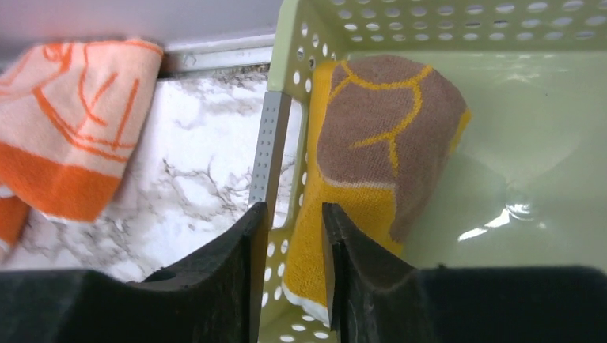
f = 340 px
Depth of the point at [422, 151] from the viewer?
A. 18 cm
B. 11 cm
A
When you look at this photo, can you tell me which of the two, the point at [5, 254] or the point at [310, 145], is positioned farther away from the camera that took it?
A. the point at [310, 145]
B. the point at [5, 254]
B
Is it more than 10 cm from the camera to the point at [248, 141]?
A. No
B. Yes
B
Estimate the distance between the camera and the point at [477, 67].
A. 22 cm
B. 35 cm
A
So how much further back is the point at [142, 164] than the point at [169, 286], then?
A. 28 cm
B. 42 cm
A
